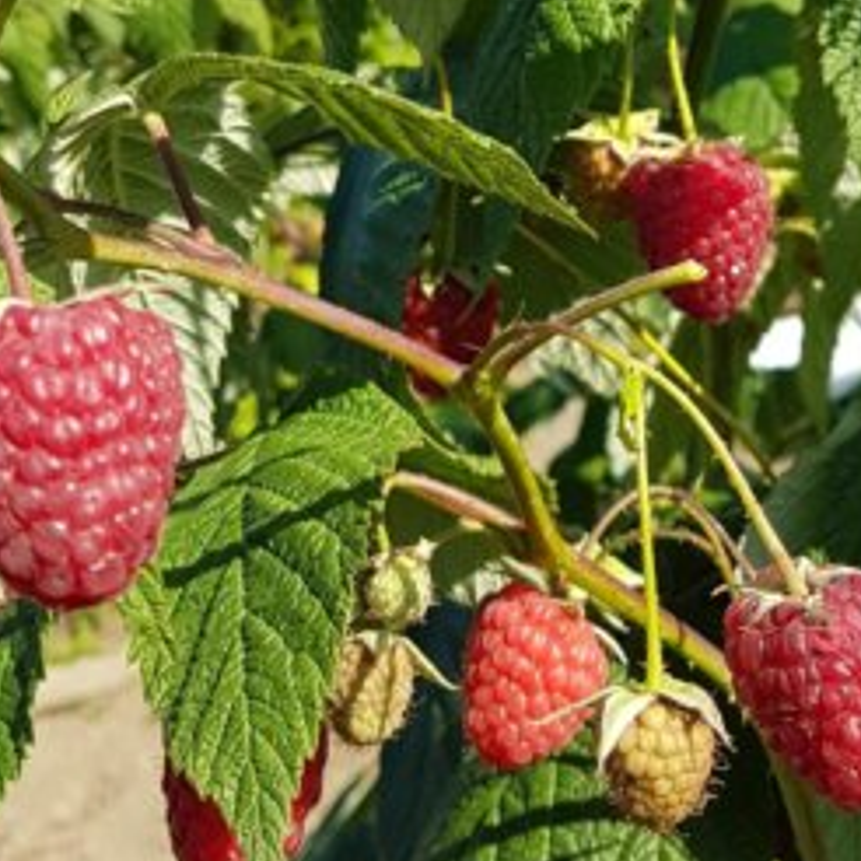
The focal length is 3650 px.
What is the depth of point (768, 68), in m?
0.615
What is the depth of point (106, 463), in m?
0.298
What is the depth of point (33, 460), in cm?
29.5
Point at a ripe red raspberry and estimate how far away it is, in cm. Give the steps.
Location: (57, 442)
Opposite edges: (47, 306), (71, 607)
Size in the image = √((71 − 47)² + (607 − 306)²) = 302 px
True size ≈ 2.5 cm
Depth = focal length × true size ÷ size in the image = 3650 × 2.5 ÷ 302 = 30.2 cm
